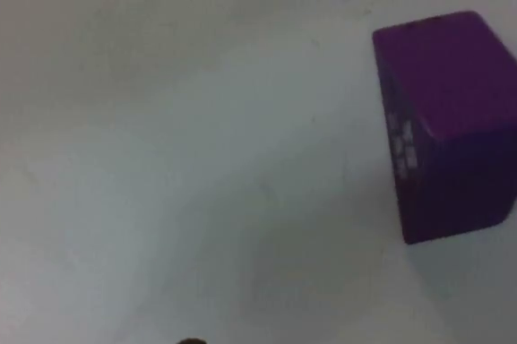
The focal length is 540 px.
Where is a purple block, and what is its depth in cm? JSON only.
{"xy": [448, 73], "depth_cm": 13.1}
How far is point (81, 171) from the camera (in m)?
0.145
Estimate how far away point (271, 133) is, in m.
0.148
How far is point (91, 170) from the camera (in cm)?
14.6
